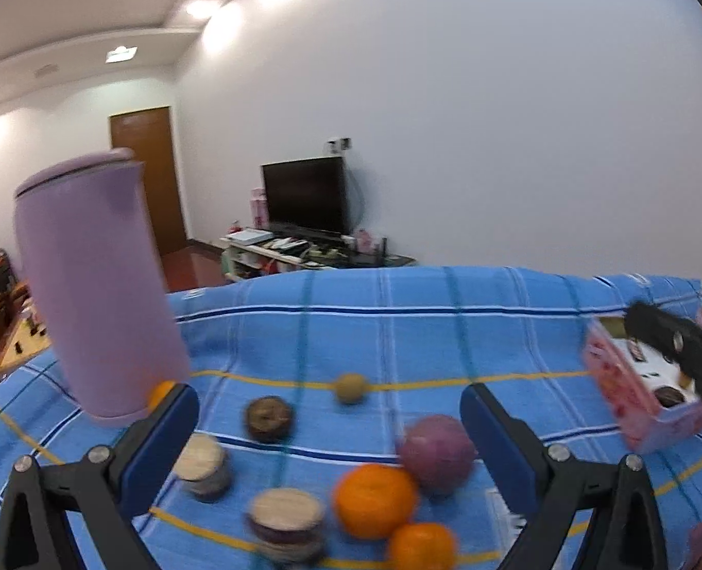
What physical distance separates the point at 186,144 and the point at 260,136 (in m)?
1.865

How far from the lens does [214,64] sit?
7.866 ft

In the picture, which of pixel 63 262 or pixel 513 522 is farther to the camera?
pixel 63 262

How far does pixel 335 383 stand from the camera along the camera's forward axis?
0.822 feet

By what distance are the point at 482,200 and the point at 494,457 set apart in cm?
138.1

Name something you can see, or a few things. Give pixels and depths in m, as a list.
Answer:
- blue checked cloth (389,325): 0.303 m

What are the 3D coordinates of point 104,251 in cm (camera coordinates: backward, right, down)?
(-17.9, -17.9, -2.7)

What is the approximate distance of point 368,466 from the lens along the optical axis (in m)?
0.155

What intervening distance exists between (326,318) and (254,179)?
247.0 cm

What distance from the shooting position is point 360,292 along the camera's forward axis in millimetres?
329

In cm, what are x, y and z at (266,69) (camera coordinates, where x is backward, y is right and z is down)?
(-193.3, -61.2, -166.1)

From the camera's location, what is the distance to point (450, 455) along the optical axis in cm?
14.8

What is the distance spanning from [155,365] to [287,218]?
191.4cm

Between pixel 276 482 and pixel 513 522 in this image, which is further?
pixel 276 482

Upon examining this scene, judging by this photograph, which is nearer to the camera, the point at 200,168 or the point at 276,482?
the point at 276,482

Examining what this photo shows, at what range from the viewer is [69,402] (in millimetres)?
210

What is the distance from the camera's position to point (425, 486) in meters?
0.151

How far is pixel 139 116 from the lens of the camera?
118.45 inches
